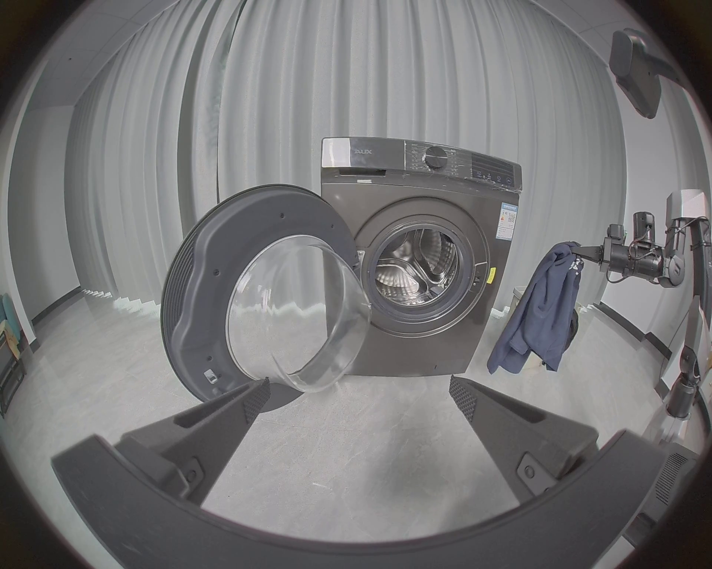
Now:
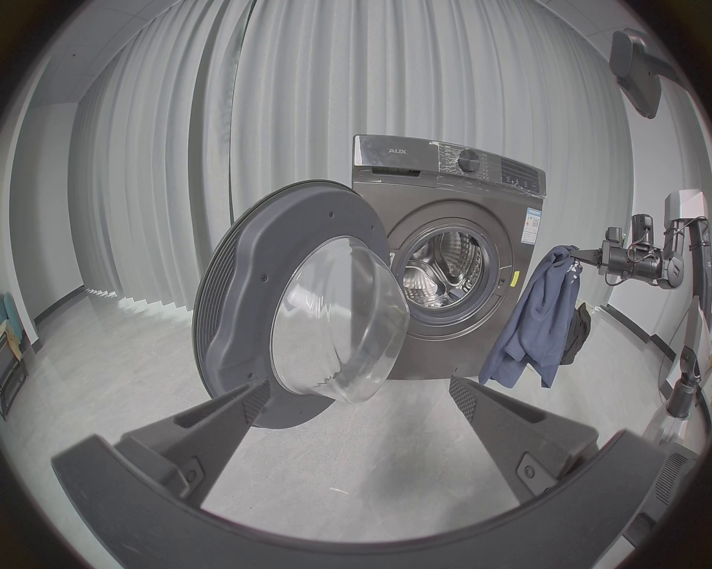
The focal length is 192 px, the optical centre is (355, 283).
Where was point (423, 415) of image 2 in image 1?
[400, 411]
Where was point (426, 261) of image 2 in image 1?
[406, 260]
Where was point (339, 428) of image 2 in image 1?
[317, 422]
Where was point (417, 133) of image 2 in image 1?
[397, 133]
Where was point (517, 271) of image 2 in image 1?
[494, 268]
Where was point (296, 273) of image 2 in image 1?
[248, 268]
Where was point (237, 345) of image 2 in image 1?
[195, 329]
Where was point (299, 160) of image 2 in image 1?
[283, 162]
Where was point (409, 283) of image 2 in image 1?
[388, 281]
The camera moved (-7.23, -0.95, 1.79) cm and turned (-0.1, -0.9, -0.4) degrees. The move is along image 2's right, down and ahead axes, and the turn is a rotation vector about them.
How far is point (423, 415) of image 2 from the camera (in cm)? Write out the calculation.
In image 1: (400, 411)
Lens distortion: too large to triangulate
Depth ≈ 58.6 cm
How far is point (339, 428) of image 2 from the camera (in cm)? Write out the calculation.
In image 1: (317, 422)
Lens distortion: too large to triangulate
Depth ≈ 54.3 cm
